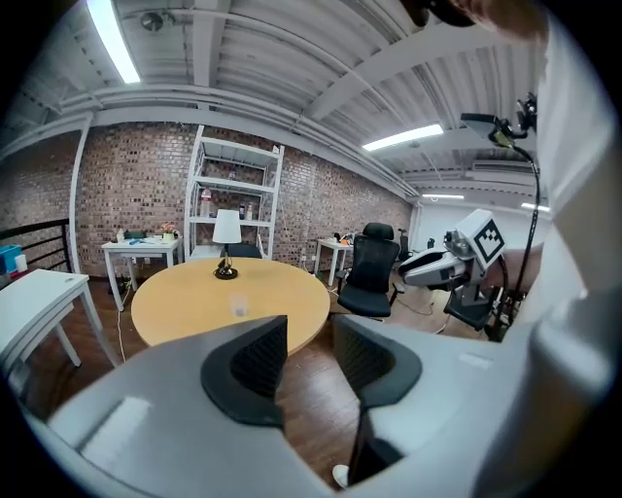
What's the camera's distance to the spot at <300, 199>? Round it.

approx. 2.7 m

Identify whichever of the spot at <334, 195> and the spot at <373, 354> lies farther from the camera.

the spot at <334, 195>

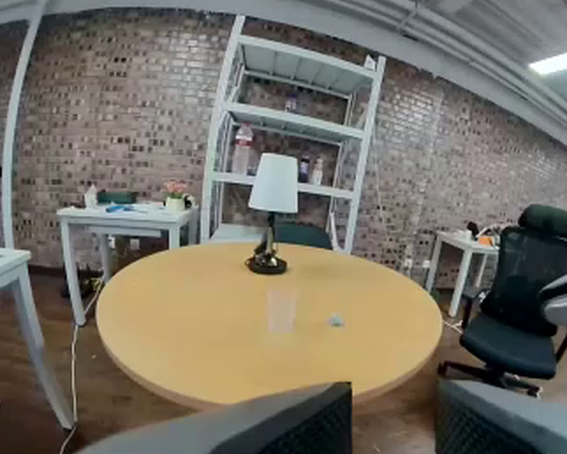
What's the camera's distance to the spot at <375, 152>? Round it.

approx. 2.4 m

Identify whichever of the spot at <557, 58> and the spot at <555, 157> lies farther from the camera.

the spot at <555, 157>

